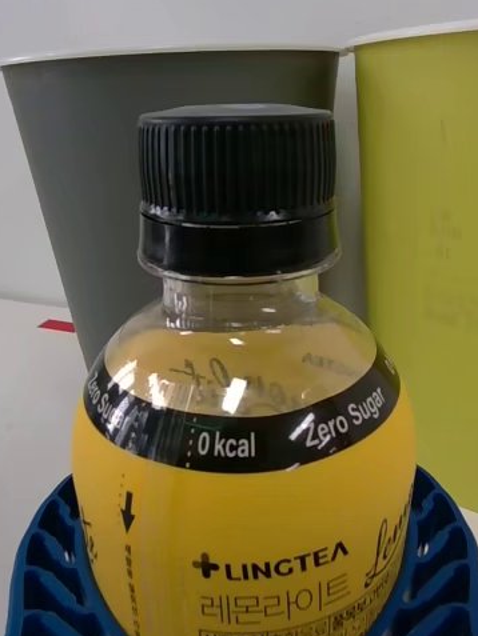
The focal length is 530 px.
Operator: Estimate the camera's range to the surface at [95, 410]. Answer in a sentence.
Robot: From the lens, the surface at [95, 410] is about 92mm away.
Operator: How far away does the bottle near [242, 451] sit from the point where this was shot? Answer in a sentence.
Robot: The estimated depth of the bottle near [242, 451] from the camera is 79mm.
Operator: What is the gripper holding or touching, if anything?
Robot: The blue gripper fingers appear to be holding a bottle with a yellow label.
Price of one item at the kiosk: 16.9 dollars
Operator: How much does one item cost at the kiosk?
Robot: One item costs 16.9 dollars.
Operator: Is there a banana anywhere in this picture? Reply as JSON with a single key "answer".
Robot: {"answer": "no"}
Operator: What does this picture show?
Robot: A drink bottle with a black cap and a yellow label sits between blue ribbed gripper fingers, with a gray bin and a yellow-green bin behind it.
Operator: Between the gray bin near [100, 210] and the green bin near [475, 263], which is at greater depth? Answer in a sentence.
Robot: Measured from the camera, the farther of the gray bin near [100, 210] and the green bin near [475, 263] is the gray bin.
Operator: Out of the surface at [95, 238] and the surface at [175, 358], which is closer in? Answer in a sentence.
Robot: Of the surface at [95, 238] and the surface at [175, 358], the lower depth value goes to the surface at [175, 358].
